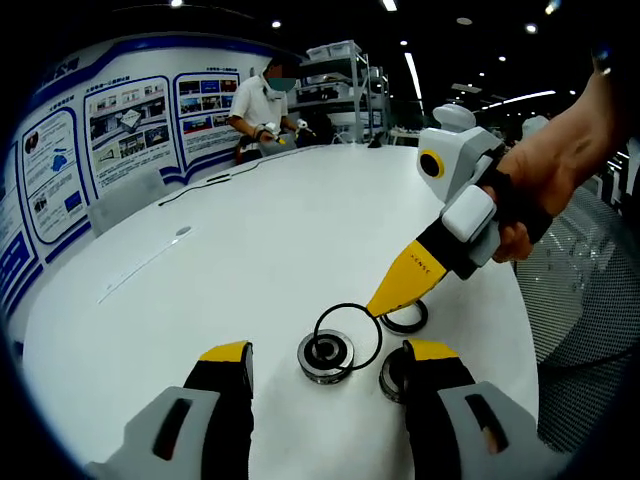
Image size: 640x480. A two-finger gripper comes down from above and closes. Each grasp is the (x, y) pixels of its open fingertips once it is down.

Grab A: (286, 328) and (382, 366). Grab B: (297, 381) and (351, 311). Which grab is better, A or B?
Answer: B

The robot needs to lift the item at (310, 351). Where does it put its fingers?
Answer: [[312, 311], [354, 393]]

